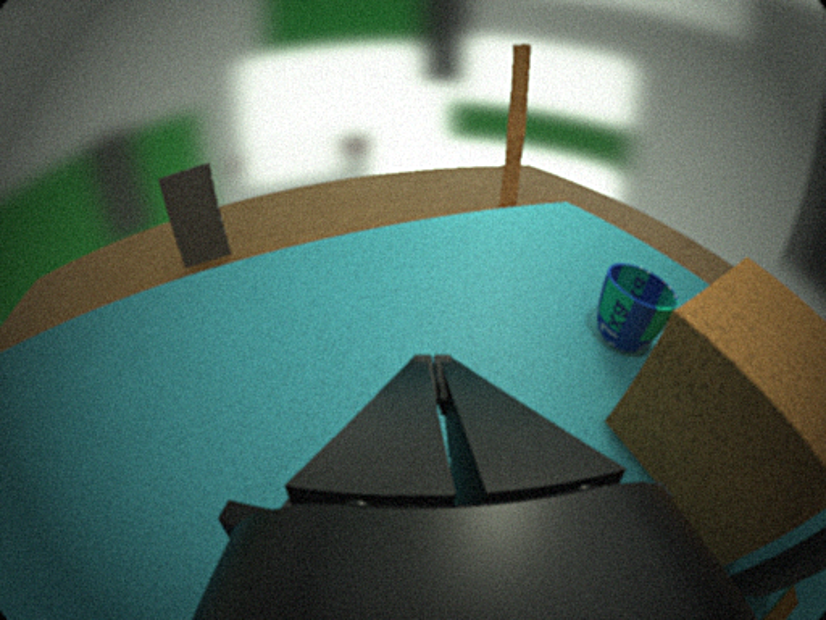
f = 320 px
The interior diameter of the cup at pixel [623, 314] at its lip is 2.3 inches.
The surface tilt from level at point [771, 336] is 0°.
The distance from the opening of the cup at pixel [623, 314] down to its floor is 1.7 inches.
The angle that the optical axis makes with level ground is 38°.
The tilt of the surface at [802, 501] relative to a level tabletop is 90°.
